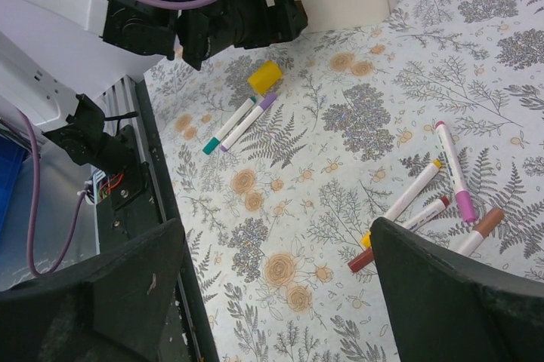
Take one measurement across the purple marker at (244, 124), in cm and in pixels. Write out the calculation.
Actual size ≈ 12.4 cm
Edges: (221, 149), (274, 93)
Size in the image = √((274 − 221)² + (149 − 93)²) = 77 px
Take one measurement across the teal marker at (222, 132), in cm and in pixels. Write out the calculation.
Actual size ≈ 12.3 cm
Edges: (204, 153), (254, 97)
Size in the image = √((254 − 204)² + (153 − 97)²) = 75 px
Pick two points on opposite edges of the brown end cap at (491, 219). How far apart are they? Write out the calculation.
Actual size ≈ 3.0 cm
Edges: (479, 232), (501, 209)
Size in the image = √((501 − 479)² + (232 − 209)²) = 32 px
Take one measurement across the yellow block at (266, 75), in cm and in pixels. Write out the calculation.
Actual size ≈ 5.4 cm
Edges: (253, 88), (277, 66)
Size in the image = √((277 − 253)² + (88 − 66)²) = 33 px
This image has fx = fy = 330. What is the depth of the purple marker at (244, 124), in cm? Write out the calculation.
Distance = focal length × actual size / size in the image = 330 × 12.4 / 77 = 53.1 cm
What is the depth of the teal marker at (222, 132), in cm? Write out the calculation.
Distance = focal length × actual size / size in the image = 330 × 12.3 / 75 = 54.1 cm
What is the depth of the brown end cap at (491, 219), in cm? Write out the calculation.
Distance = focal length × actual size / size in the image = 330 × 3.0 / 32 = 30.9 cm
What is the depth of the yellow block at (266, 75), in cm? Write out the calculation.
Distance = focal length × actual size / size in the image = 330 × 5.4 / 33 = 54.0 cm
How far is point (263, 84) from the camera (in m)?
0.53
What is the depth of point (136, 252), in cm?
10.1
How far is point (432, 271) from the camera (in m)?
0.09
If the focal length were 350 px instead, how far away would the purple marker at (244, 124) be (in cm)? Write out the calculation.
Distance = focal length × actual size / size in the image = 350 × 12.4 / 77 = 56.4 cm
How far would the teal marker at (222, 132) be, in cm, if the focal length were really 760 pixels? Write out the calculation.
Distance = focal length × actual size / size in the image = 760 × 12.3 / 75 = 124.6 cm
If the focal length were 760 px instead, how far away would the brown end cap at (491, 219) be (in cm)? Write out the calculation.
Distance = focal length × actual size / size in the image = 760 × 3.0 / 32 = 71.2 cm
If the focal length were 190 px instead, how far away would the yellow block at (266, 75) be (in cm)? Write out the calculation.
Distance = focal length × actual size / size in the image = 190 × 5.4 / 33 = 31.1 cm
